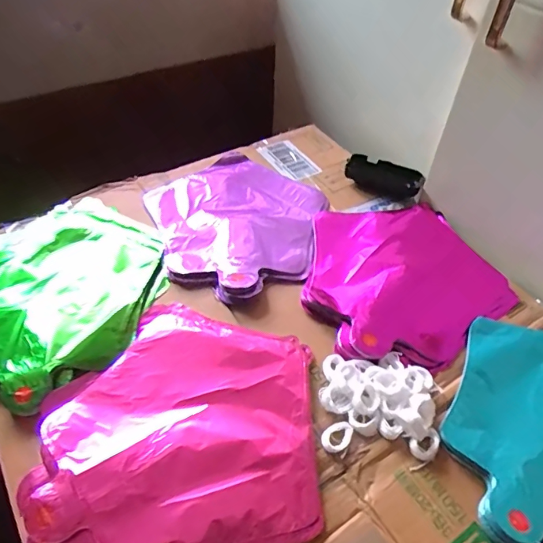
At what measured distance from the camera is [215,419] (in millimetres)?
410

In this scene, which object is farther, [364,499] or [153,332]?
[153,332]

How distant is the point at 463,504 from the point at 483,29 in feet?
1.520

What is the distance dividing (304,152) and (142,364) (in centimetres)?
44.8

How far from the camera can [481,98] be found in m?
0.527

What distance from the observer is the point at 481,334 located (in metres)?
0.495

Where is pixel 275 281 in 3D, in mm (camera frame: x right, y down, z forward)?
(5, 11, 537)

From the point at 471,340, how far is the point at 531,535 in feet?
0.631

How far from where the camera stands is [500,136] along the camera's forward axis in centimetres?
53.9

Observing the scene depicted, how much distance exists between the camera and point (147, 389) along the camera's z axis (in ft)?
1.419

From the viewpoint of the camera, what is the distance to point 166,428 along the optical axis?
403 millimetres

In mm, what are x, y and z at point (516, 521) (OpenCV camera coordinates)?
(190, 194, 350)

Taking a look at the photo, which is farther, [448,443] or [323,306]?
[323,306]

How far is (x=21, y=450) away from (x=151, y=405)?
0.117m

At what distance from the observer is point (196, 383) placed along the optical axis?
1.433ft

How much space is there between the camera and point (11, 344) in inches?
17.96

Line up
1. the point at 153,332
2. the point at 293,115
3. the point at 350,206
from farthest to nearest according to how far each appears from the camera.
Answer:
the point at 293,115, the point at 350,206, the point at 153,332

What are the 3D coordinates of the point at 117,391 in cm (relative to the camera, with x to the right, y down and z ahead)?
(-14.7, 11.4, 42.9)

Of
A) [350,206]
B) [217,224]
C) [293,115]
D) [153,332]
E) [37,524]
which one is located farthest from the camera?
[293,115]

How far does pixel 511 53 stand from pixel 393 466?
437 mm

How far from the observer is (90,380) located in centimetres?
43.5

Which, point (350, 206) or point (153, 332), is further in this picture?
point (350, 206)

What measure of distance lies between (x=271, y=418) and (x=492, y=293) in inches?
12.23
